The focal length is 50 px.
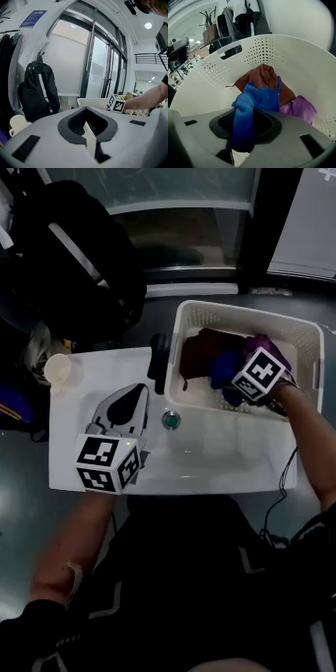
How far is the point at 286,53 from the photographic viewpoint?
0.098m

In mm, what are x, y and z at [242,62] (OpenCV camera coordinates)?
(-32, -75, 162)

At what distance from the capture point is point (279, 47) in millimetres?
108

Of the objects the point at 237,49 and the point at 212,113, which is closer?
the point at 212,113

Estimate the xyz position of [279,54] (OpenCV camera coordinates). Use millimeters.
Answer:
(80, -82, 121)

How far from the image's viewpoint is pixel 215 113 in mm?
59

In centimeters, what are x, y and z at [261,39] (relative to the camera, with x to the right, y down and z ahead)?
(3.7, -14.3, 12.9)

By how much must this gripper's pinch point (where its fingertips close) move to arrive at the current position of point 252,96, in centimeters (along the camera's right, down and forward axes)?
(2.3, -2.4, 0.6)

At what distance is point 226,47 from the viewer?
4.34 inches

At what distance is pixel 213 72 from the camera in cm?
13.5

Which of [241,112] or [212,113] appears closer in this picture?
[212,113]

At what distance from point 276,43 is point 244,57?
104 mm

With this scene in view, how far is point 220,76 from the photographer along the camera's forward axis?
15.6cm

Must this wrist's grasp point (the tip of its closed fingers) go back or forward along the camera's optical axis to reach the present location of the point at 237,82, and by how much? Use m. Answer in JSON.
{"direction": "forward", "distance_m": 0.084}

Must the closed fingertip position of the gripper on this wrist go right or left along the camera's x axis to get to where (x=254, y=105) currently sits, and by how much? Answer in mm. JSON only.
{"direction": "right", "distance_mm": 27}

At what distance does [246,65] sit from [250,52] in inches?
1.96

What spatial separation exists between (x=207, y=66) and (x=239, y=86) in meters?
0.129

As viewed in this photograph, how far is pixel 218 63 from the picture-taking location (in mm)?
125

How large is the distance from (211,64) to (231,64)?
6.6 cm

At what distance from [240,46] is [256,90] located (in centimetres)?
13.9

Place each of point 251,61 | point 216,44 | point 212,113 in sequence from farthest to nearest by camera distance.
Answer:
point 216,44, point 251,61, point 212,113

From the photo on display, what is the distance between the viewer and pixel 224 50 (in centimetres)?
11.3

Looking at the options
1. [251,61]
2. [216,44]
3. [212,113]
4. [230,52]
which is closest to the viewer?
[212,113]

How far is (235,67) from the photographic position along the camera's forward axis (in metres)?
0.163

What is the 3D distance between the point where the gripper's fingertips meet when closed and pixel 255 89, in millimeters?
50

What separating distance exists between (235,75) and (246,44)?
0.114 metres

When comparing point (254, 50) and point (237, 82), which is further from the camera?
point (237, 82)
